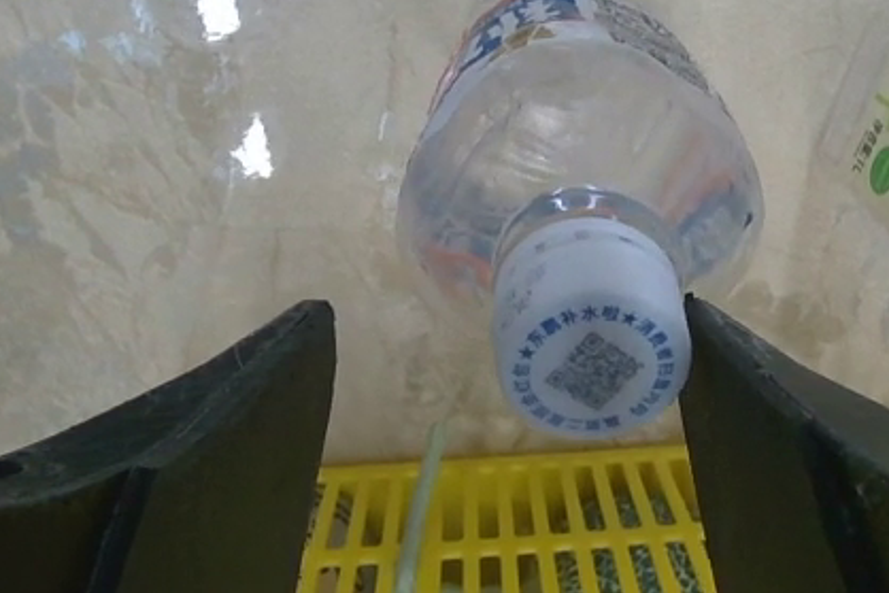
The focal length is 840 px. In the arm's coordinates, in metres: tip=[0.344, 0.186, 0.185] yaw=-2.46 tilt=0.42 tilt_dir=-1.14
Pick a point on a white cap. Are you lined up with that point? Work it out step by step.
White cap: pixel (590, 324)
Where the gripper would land: (502, 315)
Error right in the image ≈ 0.011 m
Error up in the image ≈ 0.013 m
Image right, in the arm's axes = (cos(yaw), sin(yaw)) = (cos(-2.46), sin(-2.46)) = (-0.777, -0.630)
Image up, in the arm's axes = (-sin(yaw), cos(yaw)) = (0.630, -0.777)
Move = error right * image right + error up * image up = 0.011 * (-0.777, -0.630) + 0.013 * (0.630, -0.777) = (0.000, -0.017) m
Target = tip + move = (0.344, 0.186) + (0.000, -0.017) = (0.344, 0.169) m
Distance to move = sqrt(0.000^2 + (-0.017)^2) = 0.017 m
Lined up (within 0.02 m)? 0.017 < 0.02, so yes
